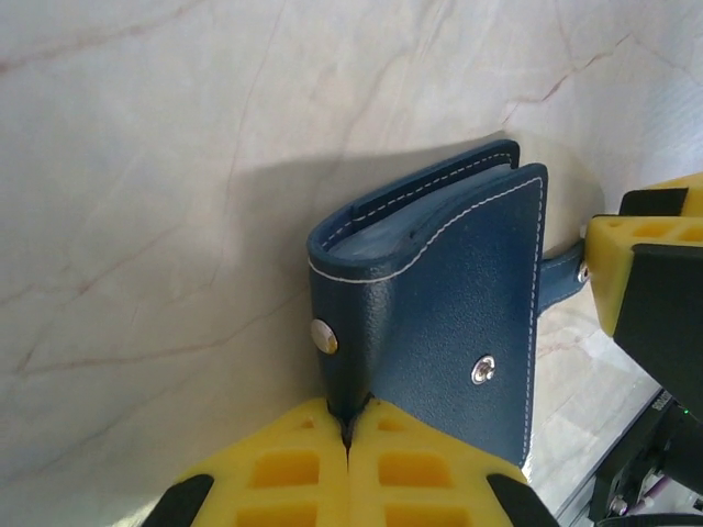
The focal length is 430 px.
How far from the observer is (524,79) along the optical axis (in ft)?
0.367

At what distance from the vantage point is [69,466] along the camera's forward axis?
6.9 centimetres

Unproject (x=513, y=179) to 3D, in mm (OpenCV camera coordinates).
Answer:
(41, -21, 105)

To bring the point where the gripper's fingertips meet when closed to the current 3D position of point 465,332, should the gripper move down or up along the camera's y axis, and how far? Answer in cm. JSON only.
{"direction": "up", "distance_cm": 1.8}

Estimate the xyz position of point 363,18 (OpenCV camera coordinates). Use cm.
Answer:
(0.3, -4.5, 7.8)

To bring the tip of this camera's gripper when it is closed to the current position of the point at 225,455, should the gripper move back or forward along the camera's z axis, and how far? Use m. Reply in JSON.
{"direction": "back", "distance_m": 0.026}

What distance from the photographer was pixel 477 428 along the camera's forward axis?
126mm

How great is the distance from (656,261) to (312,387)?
9.8cm

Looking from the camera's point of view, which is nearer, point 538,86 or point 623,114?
point 538,86

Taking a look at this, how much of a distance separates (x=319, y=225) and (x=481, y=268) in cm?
4.6

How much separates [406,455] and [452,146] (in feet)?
0.227

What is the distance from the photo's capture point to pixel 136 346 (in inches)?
2.75

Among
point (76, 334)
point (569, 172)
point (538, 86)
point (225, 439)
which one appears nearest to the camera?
point (76, 334)

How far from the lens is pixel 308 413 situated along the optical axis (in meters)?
0.083

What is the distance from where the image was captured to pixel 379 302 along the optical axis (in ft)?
0.251

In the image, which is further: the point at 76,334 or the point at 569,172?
the point at 569,172

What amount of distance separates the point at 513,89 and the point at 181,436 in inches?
4.38

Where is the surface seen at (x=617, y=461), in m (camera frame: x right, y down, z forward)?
(0.188, 0.136, 0.294)

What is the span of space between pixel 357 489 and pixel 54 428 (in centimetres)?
4.7

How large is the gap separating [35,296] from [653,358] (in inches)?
6.13

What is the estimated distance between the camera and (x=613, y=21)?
0.430 feet

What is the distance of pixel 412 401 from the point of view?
0.340 ft

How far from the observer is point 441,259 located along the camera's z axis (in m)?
0.096

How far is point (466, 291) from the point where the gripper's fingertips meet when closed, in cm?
4.2

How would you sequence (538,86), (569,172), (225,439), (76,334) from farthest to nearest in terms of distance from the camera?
(569,172), (538,86), (225,439), (76,334)

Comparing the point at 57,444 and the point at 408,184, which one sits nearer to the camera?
the point at 57,444

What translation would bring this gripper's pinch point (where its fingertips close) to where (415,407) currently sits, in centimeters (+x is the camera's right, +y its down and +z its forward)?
(1.6, 0.0, 1.3)
